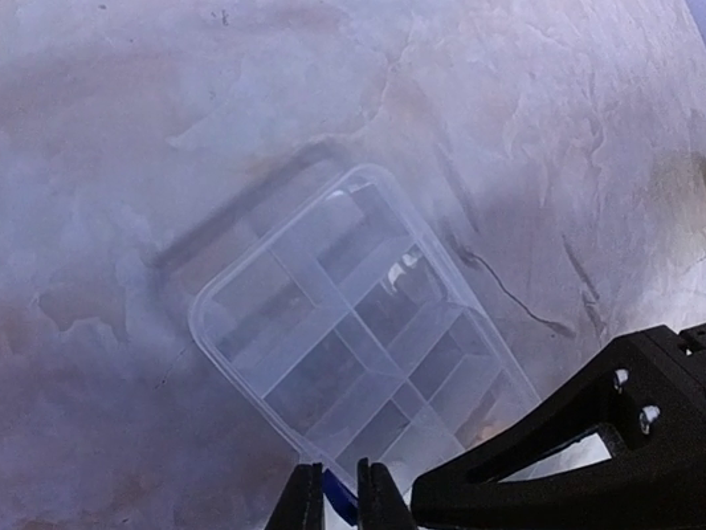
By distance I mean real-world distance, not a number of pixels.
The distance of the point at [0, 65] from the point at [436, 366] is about 16.0 centimetres.
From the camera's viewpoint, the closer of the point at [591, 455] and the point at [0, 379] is the point at [0, 379].
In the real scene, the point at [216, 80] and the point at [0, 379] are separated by 9.9 centimetres, point to point.
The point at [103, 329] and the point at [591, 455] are 21.5 centimetres apart.
